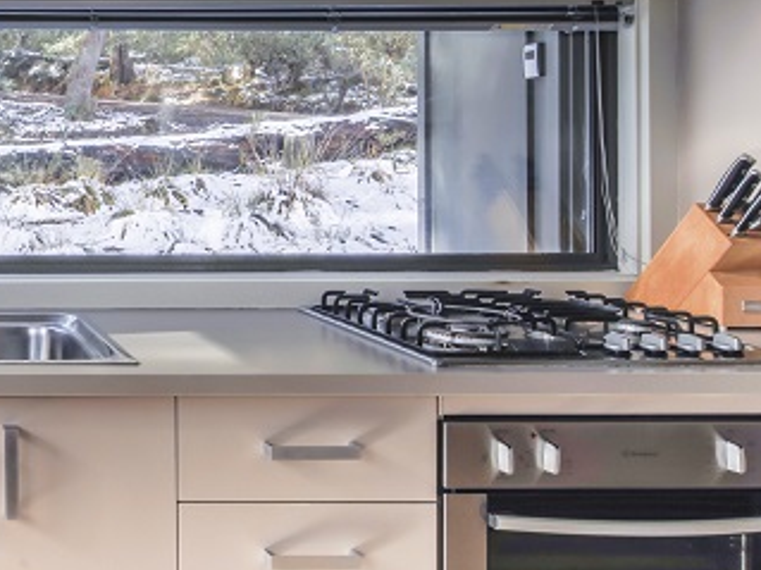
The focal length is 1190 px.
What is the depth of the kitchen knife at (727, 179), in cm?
236.7
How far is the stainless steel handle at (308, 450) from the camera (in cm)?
184.3
